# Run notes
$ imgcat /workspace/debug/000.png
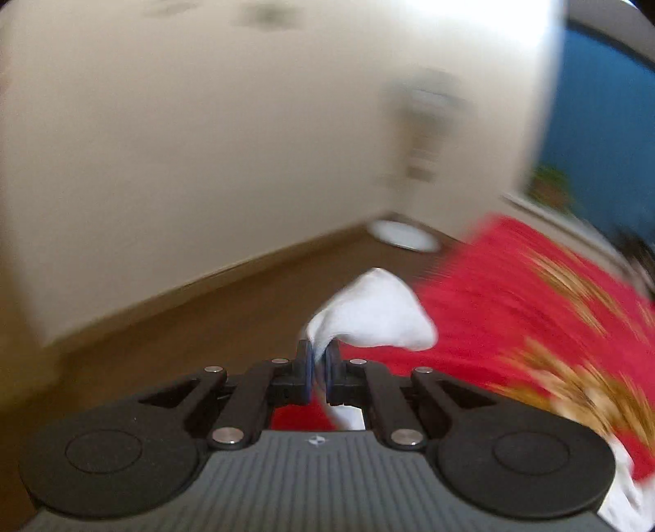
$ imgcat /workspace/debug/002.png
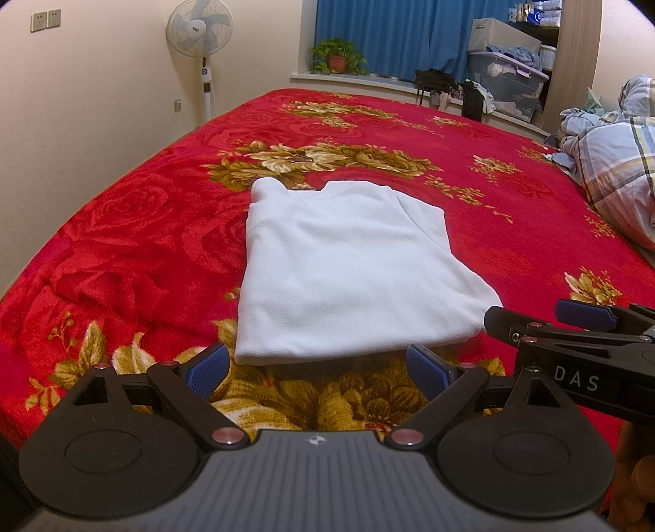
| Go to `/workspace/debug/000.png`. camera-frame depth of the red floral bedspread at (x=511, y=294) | 526 millimeters. |
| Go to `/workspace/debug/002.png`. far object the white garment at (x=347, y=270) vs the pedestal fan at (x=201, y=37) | The pedestal fan. |
